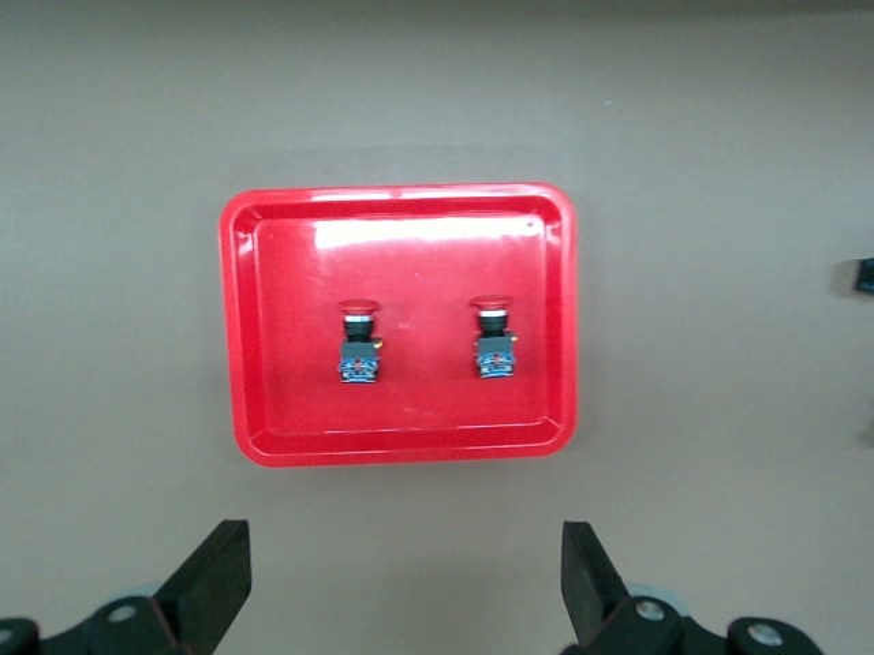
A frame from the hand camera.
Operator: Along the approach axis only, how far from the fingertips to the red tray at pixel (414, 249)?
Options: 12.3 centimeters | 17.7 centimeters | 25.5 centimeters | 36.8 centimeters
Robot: 36.8 centimeters
